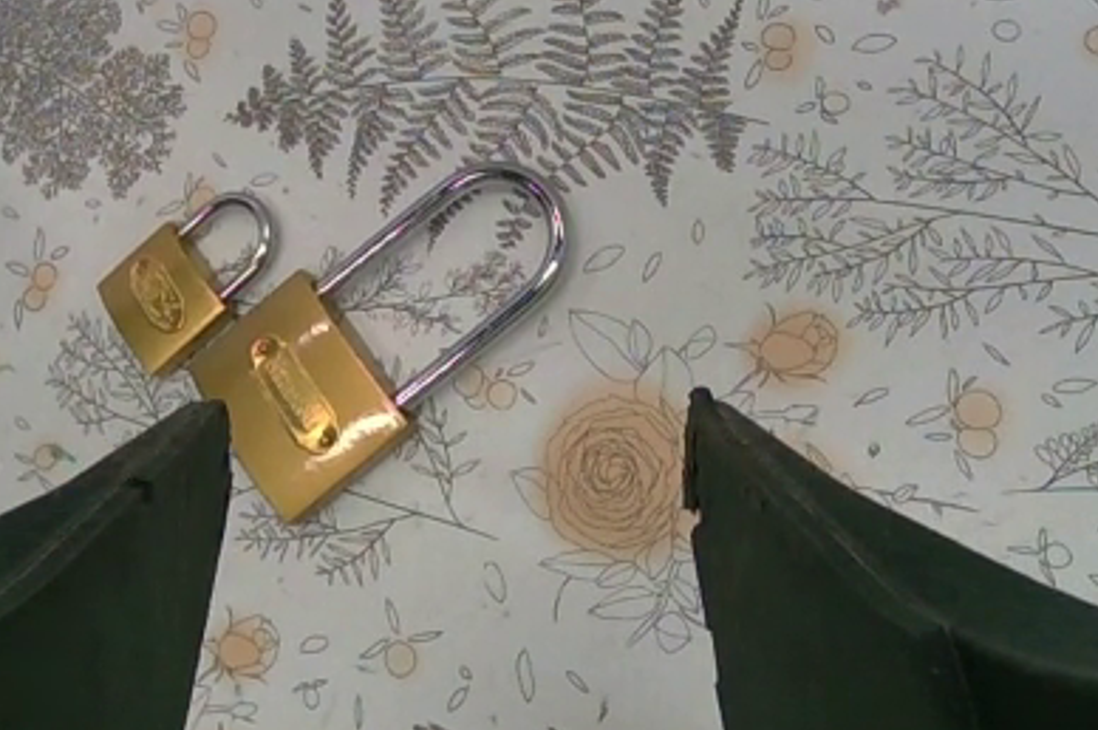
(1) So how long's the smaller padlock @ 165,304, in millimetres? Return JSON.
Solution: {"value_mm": 56}
